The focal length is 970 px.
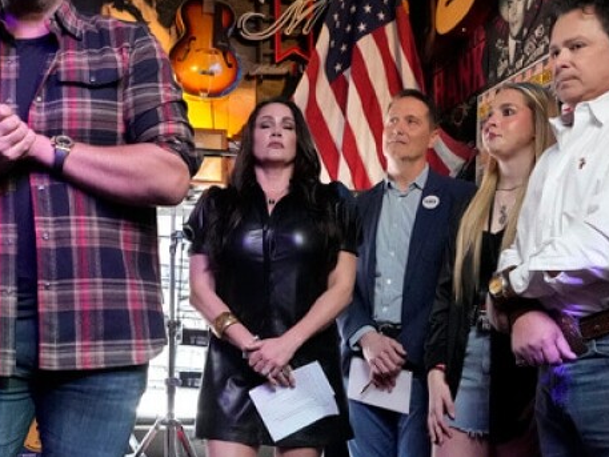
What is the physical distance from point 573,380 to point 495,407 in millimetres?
636

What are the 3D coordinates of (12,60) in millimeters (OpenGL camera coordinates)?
(-623, 360, -2015)

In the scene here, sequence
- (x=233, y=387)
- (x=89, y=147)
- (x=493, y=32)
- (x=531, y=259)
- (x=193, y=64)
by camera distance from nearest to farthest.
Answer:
(x=89, y=147) → (x=531, y=259) → (x=233, y=387) → (x=493, y=32) → (x=193, y=64)

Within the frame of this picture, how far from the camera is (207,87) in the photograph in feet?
23.9

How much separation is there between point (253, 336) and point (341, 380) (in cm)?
31

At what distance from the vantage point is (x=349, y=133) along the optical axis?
5.37m

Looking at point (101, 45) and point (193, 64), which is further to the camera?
point (193, 64)

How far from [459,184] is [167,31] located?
4248 mm

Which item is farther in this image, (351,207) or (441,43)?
(441,43)

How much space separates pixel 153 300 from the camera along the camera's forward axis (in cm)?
206

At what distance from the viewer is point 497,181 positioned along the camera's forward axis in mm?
3114

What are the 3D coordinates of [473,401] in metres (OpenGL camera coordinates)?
(0.46, -0.49, -2.83)

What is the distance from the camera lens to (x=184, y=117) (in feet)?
6.80

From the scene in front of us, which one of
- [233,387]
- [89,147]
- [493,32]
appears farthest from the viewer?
[493,32]

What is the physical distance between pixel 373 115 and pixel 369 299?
1.77m

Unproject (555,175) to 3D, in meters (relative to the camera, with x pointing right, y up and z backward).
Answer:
(0.57, 0.12, -2.37)

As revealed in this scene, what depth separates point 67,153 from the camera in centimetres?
183

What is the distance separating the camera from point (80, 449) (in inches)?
74.5

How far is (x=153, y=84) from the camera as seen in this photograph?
2064 millimetres

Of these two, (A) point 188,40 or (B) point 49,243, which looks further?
(A) point 188,40

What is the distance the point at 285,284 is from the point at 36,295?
4.21ft

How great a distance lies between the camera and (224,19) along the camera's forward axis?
7432 millimetres

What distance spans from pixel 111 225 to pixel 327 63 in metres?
3.85
